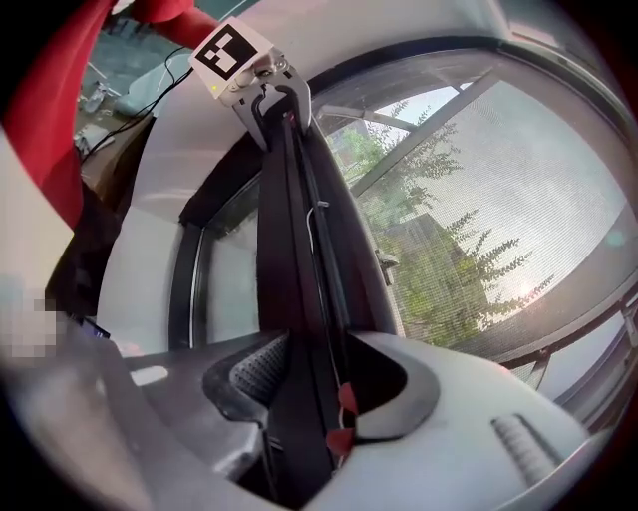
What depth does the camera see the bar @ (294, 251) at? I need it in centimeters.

Around 13.0cm.

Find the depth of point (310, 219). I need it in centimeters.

I'd estimate 13.0cm.

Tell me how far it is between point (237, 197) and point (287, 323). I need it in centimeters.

roughly 57.0cm

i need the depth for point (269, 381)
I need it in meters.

0.072m from the camera.

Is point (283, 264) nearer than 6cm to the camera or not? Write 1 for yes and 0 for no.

0

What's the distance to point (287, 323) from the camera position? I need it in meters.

Looks like 0.121m.

